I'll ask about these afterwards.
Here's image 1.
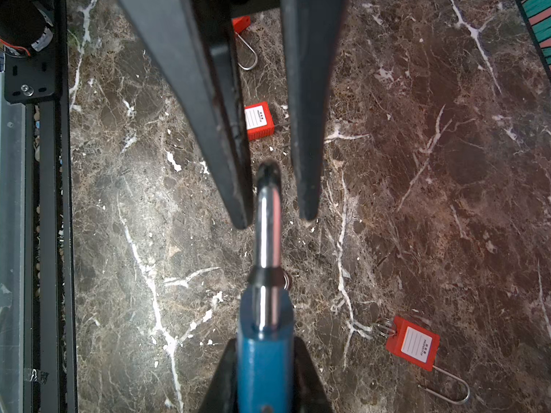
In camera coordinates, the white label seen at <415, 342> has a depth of 287 mm.
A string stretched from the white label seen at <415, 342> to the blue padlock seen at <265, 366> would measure 301 mm.
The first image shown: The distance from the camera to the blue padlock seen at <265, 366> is 58 mm.
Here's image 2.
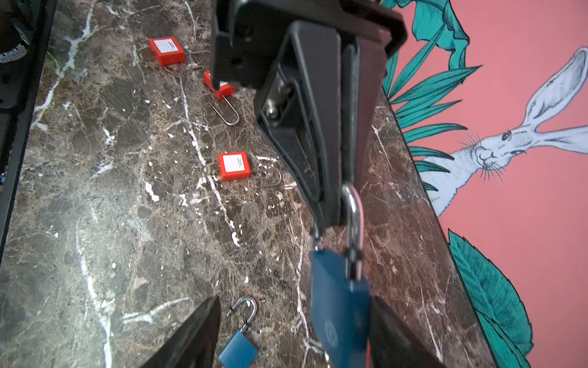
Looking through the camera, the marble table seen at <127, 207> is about 282 mm away.
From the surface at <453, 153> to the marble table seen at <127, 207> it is 643 mm.
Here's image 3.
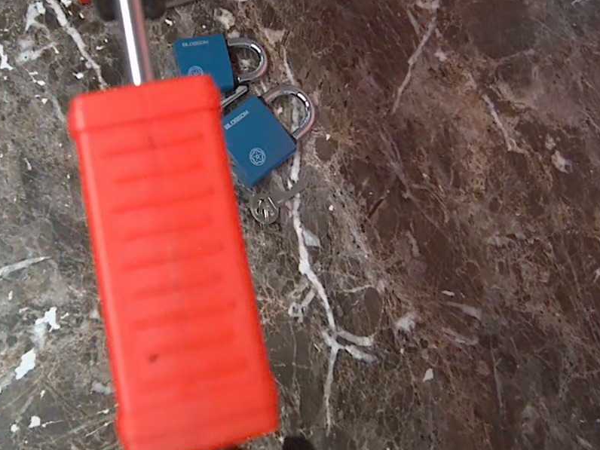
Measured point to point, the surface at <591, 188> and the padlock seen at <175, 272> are 396 mm apart.
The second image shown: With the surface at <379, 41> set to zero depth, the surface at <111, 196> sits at 181 mm.
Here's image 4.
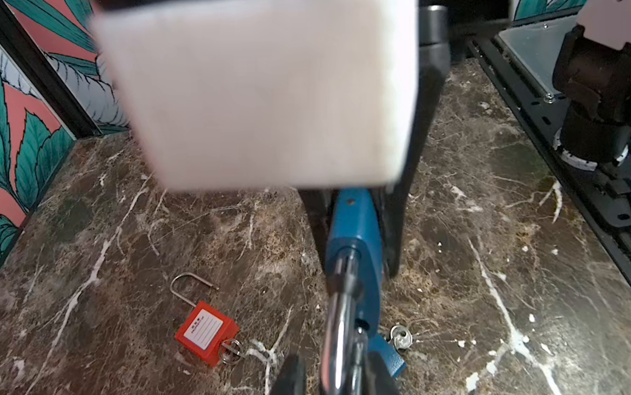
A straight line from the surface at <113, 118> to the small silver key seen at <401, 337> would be 666 mm long.
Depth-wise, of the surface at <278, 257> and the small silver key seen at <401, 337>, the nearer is the small silver key seen at <401, 337>.
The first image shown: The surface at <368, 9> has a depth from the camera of 401 mm.
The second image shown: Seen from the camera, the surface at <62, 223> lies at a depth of 252 mm.
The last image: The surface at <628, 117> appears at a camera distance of 325 mm.
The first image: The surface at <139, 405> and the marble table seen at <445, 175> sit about 473 mm from each other.
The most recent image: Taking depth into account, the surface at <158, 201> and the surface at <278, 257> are 213 mm apart.
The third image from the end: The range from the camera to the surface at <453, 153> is 484 mm.
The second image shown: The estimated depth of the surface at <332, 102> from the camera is 90 mm.
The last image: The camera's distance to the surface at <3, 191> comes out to 570 mm.
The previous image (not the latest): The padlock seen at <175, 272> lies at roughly 67 mm from the camera.
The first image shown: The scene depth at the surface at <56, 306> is 284 mm.
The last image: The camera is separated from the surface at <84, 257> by 485 mm.
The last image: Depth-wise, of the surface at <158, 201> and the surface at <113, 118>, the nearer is the surface at <158, 201>.
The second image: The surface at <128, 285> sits 254 mm from the camera.
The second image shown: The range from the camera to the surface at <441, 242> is 465 mm.
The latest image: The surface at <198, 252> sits 452 mm from the camera.
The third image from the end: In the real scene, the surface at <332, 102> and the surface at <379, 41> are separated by 41 mm, point to point.
